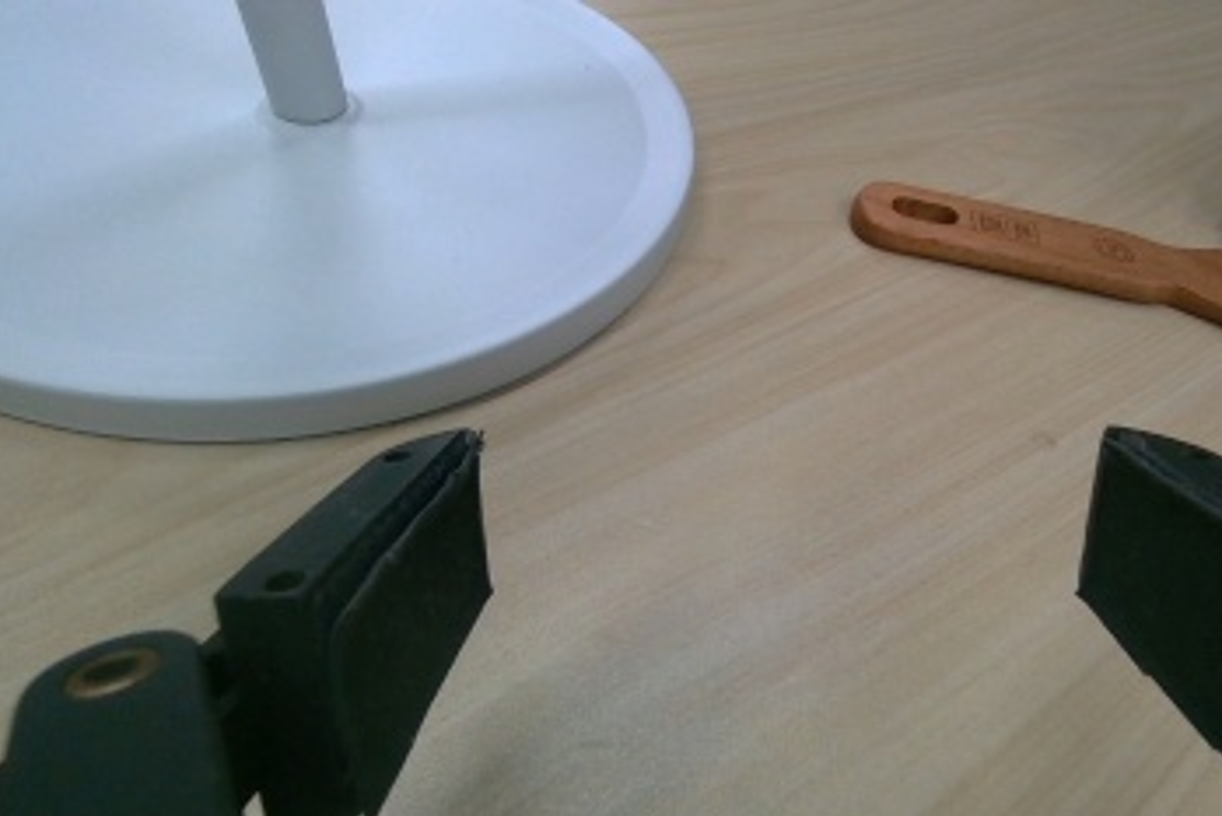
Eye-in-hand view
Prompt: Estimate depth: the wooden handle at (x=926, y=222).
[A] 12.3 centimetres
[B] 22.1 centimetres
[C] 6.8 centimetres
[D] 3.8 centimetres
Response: B

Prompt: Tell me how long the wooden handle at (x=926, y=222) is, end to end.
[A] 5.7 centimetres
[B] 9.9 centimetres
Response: B

